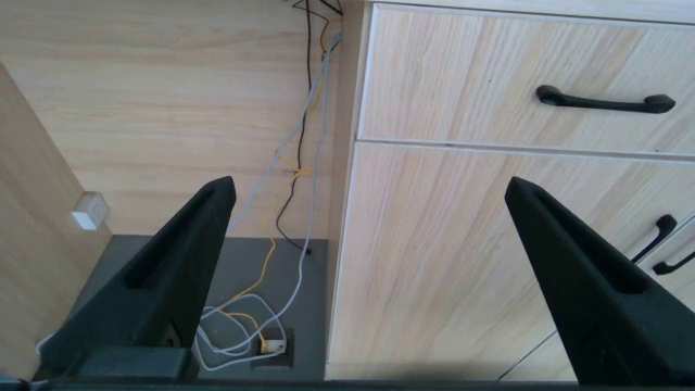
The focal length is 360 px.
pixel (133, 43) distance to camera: 0.750 m.
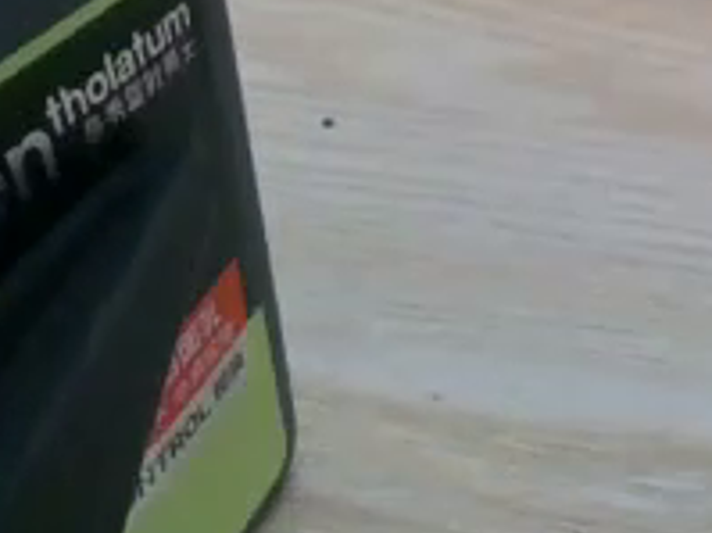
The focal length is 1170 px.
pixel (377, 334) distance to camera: 0.211 m.
